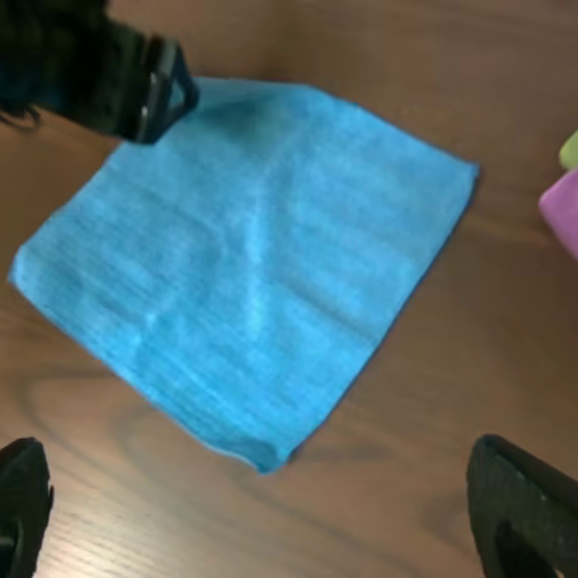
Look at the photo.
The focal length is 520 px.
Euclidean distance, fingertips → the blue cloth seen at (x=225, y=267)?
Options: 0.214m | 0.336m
0.336m
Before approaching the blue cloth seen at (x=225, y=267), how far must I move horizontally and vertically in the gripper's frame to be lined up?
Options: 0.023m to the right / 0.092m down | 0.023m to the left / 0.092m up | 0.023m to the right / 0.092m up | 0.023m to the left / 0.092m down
0.023m to the left / 0.092m down
